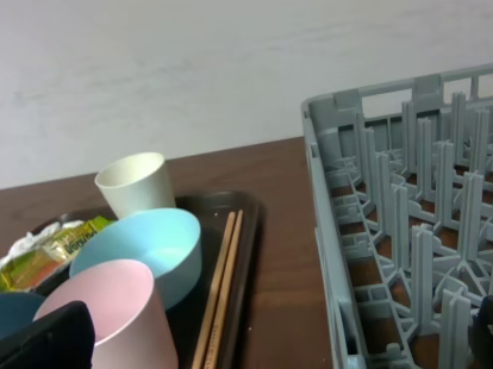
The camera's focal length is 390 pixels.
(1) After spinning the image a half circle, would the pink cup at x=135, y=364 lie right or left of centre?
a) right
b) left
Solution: a
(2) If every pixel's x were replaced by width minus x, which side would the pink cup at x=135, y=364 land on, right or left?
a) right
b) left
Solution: a
